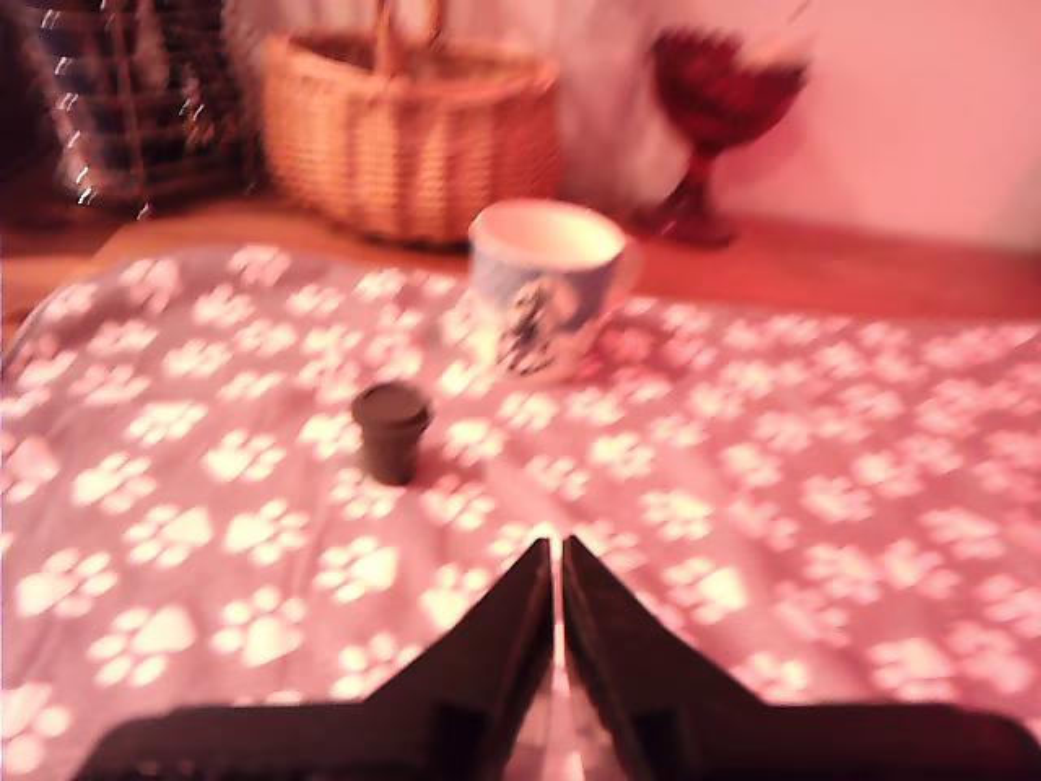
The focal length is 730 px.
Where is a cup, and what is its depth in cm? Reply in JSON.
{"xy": [555, 267], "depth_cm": 37.5}
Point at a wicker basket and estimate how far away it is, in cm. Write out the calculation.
Position in the image: (396, 137)
Edge pixels: (264, 122), (557, 122)
Apparent size = 557 - 264 = 293 px
Actual size ≈ 21.1 cm
Distance = focal length * actual size / apparent size = 730 * 21.1 / 293 = 52.6 cm
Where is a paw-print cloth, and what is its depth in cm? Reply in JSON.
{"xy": [810, 488], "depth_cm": 37.9}
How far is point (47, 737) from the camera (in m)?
0.23
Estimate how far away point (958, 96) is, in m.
0.65
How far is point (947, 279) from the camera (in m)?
0.65
